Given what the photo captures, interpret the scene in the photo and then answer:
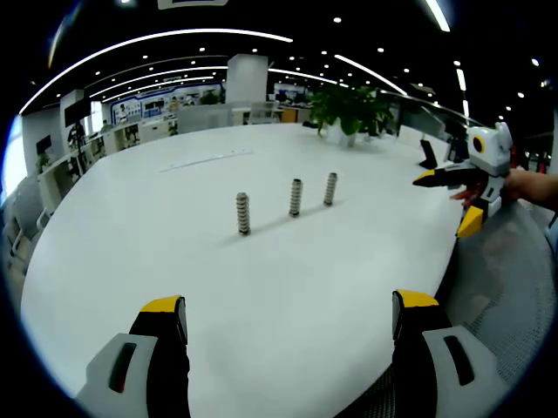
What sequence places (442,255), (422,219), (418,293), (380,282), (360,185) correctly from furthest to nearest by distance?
(360,185)
(422,219)
(442,255)
(380,282)
(418,293)

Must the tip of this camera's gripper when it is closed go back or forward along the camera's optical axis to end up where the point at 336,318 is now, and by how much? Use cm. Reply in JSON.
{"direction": "forward", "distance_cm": 3.6}

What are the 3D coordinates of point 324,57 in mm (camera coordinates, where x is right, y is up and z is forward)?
(1151, 4756, 4187)

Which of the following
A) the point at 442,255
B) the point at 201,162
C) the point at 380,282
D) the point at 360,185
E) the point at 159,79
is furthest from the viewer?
the point at 159,79

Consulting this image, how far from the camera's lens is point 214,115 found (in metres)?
1.20

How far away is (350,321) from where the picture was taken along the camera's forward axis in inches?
5.83

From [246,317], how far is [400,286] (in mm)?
178

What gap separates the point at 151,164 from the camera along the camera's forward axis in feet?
1.52

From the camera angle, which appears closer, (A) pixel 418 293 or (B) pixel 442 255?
(A) pixel 418 293

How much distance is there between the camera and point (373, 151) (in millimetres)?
742

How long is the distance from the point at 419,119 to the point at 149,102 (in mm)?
9197

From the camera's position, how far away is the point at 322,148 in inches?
26.17

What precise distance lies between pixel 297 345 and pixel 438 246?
285 mm

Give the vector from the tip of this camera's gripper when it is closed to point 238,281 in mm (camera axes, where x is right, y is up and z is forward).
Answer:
(-56, -17, 66)

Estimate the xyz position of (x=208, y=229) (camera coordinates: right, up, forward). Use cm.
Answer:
(-11.2, -2.6, 24.6)

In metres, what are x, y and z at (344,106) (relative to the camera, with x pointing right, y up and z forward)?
(0.226, 0.413, 0.623)

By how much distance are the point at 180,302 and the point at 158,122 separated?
2851 mm

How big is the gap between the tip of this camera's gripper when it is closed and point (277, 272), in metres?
0.08

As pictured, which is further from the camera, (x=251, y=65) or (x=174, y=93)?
(x=174, y=93)

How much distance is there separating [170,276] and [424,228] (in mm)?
414

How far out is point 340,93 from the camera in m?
0.63

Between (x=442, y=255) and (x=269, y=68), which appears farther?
(x=269, y=68)

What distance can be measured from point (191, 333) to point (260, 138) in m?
0.75

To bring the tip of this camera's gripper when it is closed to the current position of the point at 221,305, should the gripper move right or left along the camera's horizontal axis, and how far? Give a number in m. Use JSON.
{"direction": "left", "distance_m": 0.068}

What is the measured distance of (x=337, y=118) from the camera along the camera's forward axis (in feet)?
2.27

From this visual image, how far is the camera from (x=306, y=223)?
0.28 m

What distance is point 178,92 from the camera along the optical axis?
4.68m
